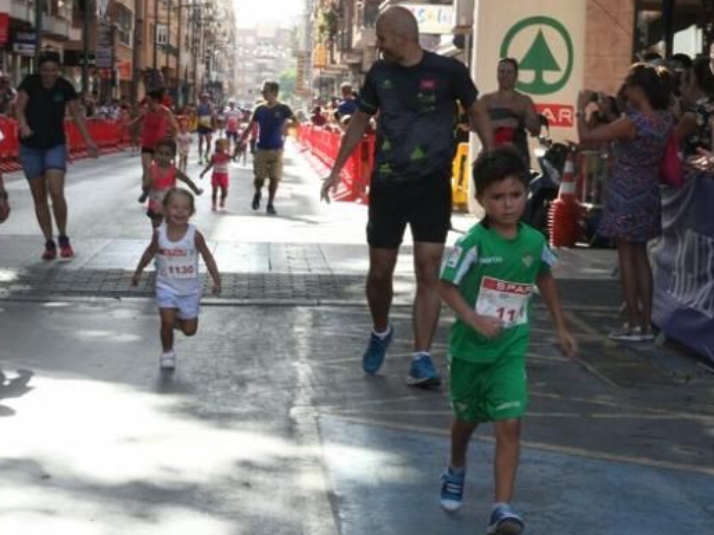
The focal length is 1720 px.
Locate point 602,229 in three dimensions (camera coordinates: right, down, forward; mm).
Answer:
(1519, -236, 10625)

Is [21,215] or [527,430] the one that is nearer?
[527,430]

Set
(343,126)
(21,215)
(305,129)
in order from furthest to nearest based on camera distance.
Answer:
(305,129), (343,126), (21,215)

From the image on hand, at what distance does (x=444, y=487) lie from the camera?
6.11 m

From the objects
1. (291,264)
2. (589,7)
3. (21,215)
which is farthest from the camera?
(589,7)

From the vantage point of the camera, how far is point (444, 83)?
8991 mm

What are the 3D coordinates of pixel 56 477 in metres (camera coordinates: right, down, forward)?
(-1.12, 0.79, 6.51)

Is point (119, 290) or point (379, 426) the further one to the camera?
point (119, 290)

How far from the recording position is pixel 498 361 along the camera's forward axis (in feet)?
19.0

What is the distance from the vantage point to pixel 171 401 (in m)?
8.26

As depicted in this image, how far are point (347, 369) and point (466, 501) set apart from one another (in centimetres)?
308

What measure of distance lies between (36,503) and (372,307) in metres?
3.37

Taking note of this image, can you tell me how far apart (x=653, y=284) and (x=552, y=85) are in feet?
26.5

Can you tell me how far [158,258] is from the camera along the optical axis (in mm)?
9663

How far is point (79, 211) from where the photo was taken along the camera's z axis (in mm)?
21357

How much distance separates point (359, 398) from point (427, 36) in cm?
3438

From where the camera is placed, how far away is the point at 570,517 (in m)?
6.12

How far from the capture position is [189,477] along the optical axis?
6.56 meters

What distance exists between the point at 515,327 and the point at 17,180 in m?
23.6

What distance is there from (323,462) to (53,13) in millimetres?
61761

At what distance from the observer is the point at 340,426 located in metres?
7.72

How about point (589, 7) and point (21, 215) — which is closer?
point (21, 215)

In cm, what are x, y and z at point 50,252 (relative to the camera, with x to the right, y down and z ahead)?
(-255, -12, 1452)
